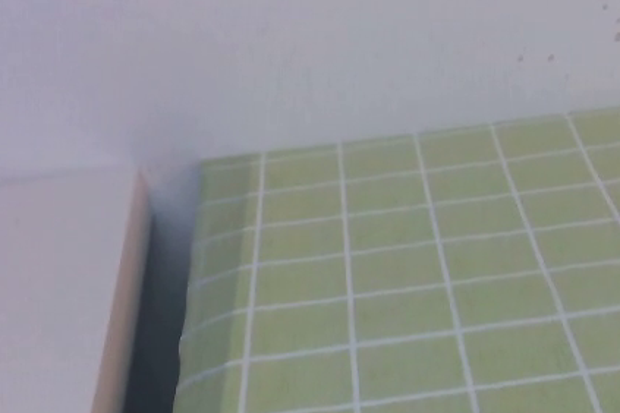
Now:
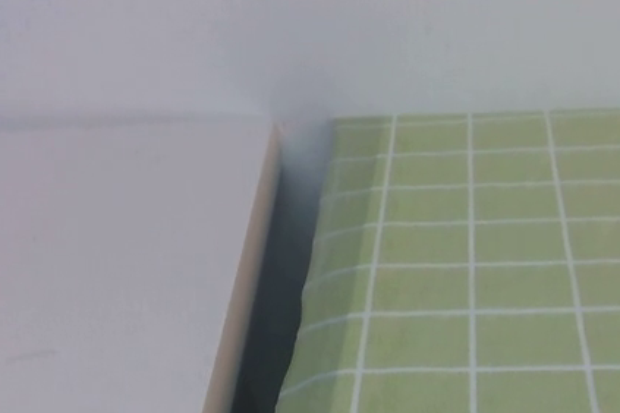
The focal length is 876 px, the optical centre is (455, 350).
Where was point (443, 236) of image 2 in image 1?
[319, 271]
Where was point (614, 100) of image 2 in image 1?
[480, 116]
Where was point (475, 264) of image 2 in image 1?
[353, 296]
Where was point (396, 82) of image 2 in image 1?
[260, 119]
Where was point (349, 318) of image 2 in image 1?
[227, 367]
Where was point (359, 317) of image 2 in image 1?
[238, 364]
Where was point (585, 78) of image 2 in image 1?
[449, 97]
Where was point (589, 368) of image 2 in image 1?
[473, 389]
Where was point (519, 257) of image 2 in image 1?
[397, 284]
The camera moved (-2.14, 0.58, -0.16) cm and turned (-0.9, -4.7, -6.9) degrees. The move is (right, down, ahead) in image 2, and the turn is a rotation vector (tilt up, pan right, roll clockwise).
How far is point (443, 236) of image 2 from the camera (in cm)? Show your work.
Match in image 1: (319, 271)
Lens distortion: small
With the camera's turn undone = (319, 271) rotated by (0.9, 4.7, 6.9) degrees = (403, 247)
Shift in x = 403 - 443 = -40 px
Pixels from centre = 403 - 455 = -52 px
Depth = (focal length * move right - pixels from centre * move ahead) / shift = (876 * (-2.14) - (-52) * (-0.16)) / (-40) = (-1874.64 - 8.32) / (-40) = -1882.96 / (-40) = 47.1 cm
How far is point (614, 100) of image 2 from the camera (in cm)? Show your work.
Match in image 1: (480, 116)
Lens distortion: small
With the camera's turn undone = (480, 116) rotated by (0.9, 4.7, 6.9) degrees = (582, 109)
Shift in x = 582 - 614 = -32 px
Pixels from centre = 582 - 455 = 127 px
Depth = (focal length * move right - pixels from centre * move ahead) / shift = (876 * (-2.14) - 127 * (-0.16)) / (-32) = (-1874.64 - (-20.32)) / (-32) = -1854.32 / (-32) = 57.9 cm
